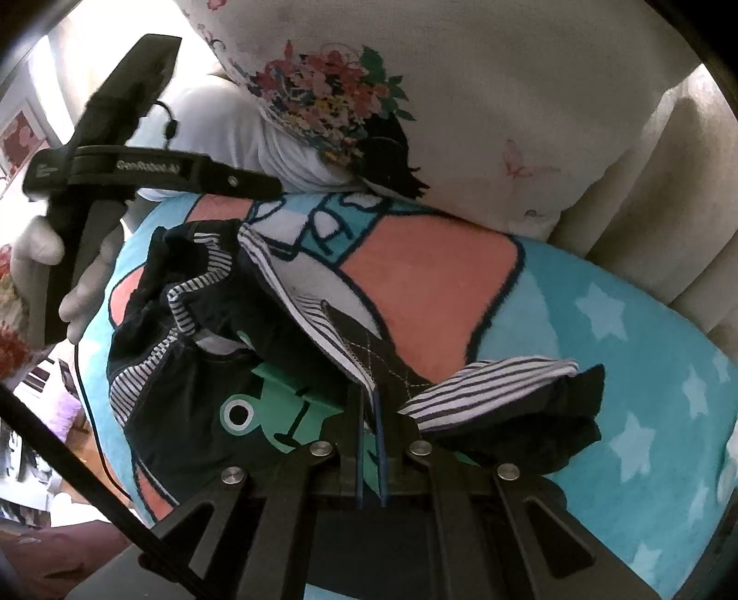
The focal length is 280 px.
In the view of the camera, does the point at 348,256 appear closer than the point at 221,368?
No

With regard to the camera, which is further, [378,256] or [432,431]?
[378,256]

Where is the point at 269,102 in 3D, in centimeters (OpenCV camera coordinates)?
(-7.7, -16.9, 17.2)

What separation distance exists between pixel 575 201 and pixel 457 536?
232mm

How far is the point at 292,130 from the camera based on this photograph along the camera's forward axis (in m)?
0.20

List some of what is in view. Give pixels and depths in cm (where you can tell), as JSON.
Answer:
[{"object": "pants", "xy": [203, 351], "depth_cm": 20.7}, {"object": "bright blanket", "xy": [600, 323], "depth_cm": 17.1}, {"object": "flower pillow", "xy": [461, 69]}]

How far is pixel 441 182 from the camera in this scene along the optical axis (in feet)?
0.61

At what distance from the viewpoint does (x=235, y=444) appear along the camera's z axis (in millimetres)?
173

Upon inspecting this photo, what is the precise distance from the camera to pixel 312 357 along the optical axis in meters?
0.17

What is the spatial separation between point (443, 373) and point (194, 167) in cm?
18.8

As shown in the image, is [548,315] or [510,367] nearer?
[510,367]

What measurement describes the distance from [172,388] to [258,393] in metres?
0.08

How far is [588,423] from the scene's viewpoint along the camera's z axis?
0.12 metres

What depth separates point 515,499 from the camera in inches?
2.09

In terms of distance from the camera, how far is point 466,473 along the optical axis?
0.07 meters

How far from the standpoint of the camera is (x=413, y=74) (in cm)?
10.4

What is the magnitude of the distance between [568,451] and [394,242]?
0.21m

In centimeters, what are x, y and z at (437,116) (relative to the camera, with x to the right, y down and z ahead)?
(4.0, -11.0, 12.7)
